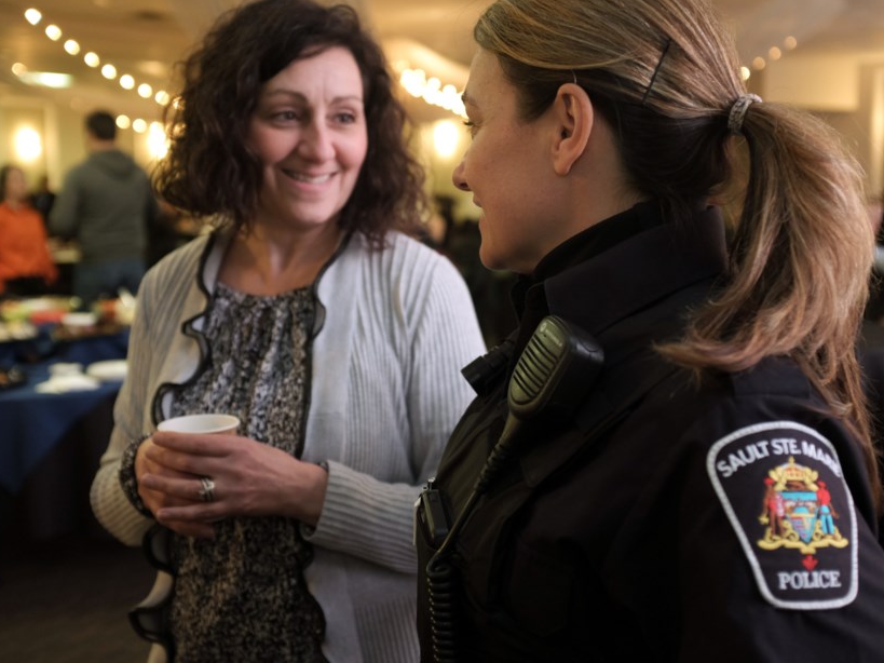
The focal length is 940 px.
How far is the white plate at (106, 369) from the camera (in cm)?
342.4
